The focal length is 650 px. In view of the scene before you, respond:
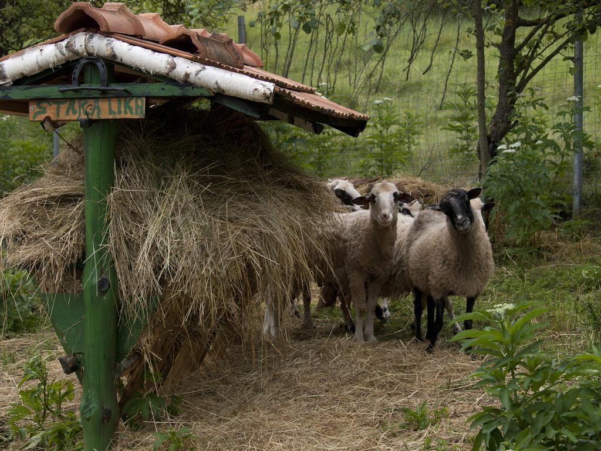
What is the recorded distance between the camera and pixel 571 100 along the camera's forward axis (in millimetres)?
8438

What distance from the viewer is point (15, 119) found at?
40.8 ft

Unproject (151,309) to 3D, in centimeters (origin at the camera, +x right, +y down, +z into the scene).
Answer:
(-93, 53, 409)

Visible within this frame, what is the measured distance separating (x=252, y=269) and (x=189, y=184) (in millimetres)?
697

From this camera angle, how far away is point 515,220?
8.05 m

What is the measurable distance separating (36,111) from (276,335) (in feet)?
10.6

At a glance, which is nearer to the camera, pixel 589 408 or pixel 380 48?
pixel 589 408

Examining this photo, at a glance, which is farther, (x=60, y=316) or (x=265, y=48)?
(x=265, y=48)

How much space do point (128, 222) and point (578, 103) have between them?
7.35m

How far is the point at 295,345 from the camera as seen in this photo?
241 inches

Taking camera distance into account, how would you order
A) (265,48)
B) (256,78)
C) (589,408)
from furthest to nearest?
(265,48) > (256,78) > (589,408)

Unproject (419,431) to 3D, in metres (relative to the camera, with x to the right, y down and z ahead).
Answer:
(0.77, 1.33, 4.20)

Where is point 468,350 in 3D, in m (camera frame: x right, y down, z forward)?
(1.55, 1.16, 6.00)

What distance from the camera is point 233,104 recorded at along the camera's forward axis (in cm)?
389

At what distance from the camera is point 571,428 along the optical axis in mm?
2928

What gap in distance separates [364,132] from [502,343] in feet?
35.5

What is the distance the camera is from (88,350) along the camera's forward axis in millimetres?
4102

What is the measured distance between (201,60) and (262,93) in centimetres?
50

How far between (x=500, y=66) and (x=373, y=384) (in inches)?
231

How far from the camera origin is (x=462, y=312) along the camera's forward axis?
7.06 meters

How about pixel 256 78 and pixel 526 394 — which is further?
pixel 256 78

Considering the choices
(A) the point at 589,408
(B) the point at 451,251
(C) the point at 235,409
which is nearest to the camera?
(A) the point at 589,408

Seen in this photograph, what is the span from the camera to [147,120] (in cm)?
461
